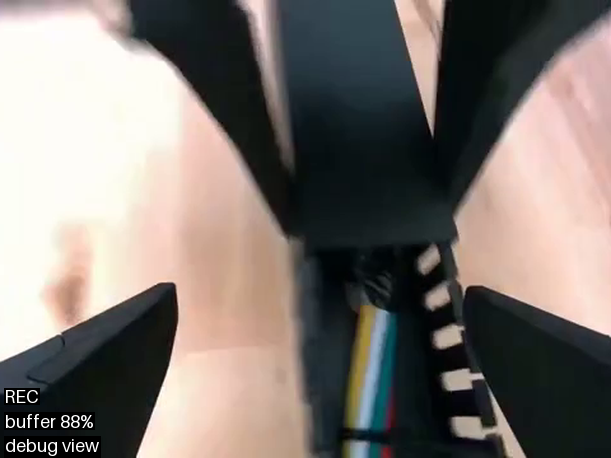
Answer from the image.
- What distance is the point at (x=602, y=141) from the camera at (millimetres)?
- The depth is 222 millimetres.
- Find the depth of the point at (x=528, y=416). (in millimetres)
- 85 millimetres, roughly.
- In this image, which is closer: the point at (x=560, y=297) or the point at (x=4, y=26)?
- I'd say the point at (x=560, y=297).
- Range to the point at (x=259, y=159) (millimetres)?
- 119 millimetres.
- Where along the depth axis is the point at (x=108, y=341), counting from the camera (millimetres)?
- Roughly 70 millimetres.
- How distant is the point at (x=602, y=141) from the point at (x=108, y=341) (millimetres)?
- Approximately 254 millimetres.
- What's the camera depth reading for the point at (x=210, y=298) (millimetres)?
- Looks like 180 millimetres.
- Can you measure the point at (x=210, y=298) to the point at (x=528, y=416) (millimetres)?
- approx 130 millimetres
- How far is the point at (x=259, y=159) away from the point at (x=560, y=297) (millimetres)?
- Estimated: 151 millimetres.
